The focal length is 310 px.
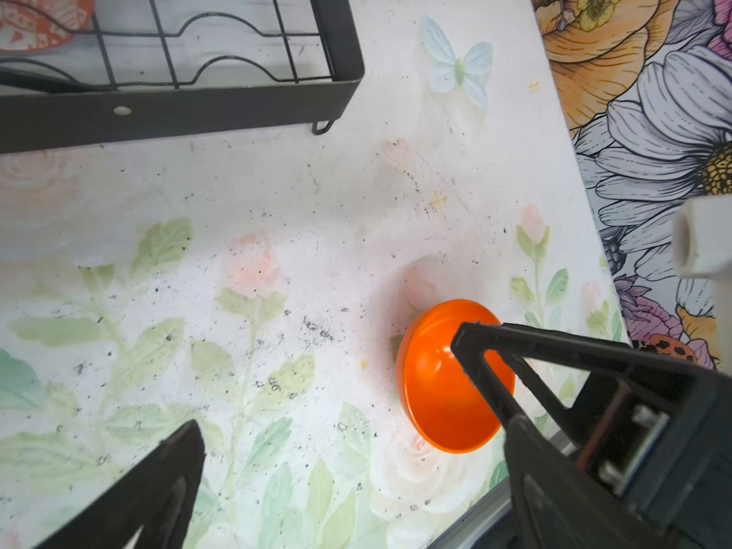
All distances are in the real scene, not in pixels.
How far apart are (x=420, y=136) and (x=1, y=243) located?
1.119 ft

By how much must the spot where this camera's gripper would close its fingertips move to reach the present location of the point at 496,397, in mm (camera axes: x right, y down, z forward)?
(60, 1, 41)

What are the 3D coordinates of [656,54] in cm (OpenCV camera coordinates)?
(36.5, -26.0, 39.3)

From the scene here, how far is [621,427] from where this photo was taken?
0.109 m

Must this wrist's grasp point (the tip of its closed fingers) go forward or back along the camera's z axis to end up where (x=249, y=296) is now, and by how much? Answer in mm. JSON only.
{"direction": "forward", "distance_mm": 148}

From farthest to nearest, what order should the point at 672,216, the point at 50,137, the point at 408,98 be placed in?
the point at 672,216
the point at 408,98
the point at 50,137

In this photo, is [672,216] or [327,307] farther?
[672,216]

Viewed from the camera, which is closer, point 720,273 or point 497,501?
point 720,273

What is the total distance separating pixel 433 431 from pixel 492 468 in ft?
0.449

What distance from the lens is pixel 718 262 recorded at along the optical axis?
0.134 meters

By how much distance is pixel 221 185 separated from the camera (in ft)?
0.790

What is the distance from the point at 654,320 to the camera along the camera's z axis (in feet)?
1.596

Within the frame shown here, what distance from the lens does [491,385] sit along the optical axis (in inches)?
5.46

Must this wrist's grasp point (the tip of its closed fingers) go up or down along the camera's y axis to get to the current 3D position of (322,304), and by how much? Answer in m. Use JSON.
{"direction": "up", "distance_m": 0.024}

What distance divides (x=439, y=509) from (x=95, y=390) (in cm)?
30.3

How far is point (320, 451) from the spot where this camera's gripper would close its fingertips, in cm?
19.0

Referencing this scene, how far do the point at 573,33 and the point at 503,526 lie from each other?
61.1 cm

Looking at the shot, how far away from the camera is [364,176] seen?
0.294 m

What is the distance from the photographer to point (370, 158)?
0.299 metres

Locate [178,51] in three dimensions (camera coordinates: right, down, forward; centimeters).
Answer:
(-13.8, -15.3, 21.6)

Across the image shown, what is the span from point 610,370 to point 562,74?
540 mm

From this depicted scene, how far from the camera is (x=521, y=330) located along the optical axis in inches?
5.61

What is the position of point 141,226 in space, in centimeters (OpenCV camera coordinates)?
(-16.3, -3.3, 21.7)

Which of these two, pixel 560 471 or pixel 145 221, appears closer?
pixel 560 471

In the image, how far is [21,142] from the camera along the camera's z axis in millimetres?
166

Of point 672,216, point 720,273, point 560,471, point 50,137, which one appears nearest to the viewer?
point 560,471

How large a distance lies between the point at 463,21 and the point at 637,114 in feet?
0.892
